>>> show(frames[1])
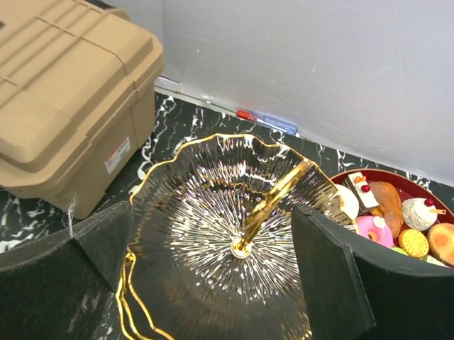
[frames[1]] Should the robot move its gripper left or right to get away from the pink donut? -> left
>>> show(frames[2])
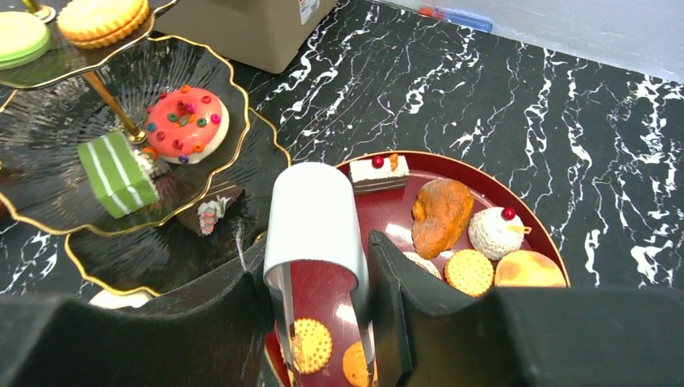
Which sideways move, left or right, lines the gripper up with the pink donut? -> left
